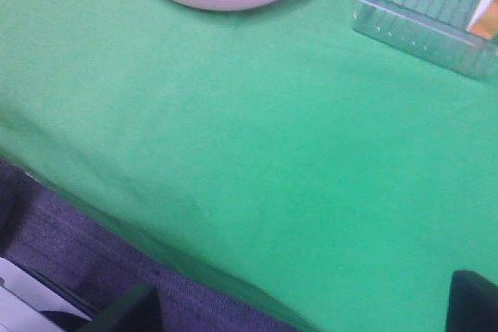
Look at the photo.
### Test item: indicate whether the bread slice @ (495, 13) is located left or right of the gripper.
Right

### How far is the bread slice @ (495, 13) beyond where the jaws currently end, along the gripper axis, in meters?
0.287 m

